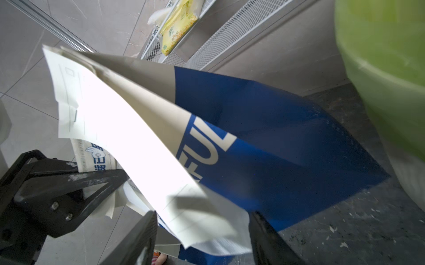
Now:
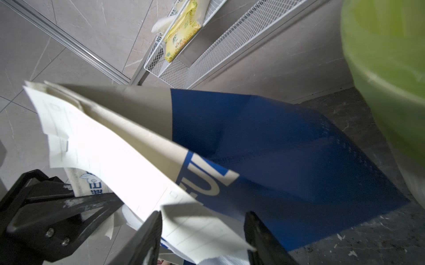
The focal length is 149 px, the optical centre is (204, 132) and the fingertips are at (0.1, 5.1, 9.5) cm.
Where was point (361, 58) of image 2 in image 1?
[352, 46]
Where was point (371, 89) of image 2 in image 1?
[362, 76]
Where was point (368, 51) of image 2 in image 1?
[359, 39]
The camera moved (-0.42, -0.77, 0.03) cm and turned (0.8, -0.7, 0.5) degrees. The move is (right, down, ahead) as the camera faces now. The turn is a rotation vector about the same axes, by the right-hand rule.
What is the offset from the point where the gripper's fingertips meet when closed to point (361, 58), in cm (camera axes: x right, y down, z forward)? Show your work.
Same point in image 1: (352, 46)
Lens distortion: small, but non-square pixels can throw off triangulation
Depth by eye ≈ 10.3 cm
Right of the camera ≈ 10.9 cm
Down from the camera ≈ -4.8 cm
Offset = (right, down, depth) − fingertips = (10.9, -4.8, 10.3) − (0.1, 5.1, 9.5) = (10.8, -9.9, 0.8) cm
Between the fingers? no
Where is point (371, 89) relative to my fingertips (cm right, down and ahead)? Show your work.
Same point in image 1: (362, 76)
Lens distortion: small, but non-square pixels can throw off triangulation
Depth by eye ≈ 9.8 cm
Right of the camera ≈ 11.1 cm
Down from the camera ≈ -2.7 cm
Offset = (right, down, depth) − fingertips = (11.1, -2.7, 9.8) − (0.1, 5.1, 9.5) = (11.0, -7.8, 0.3) cm
Between the fingers? no
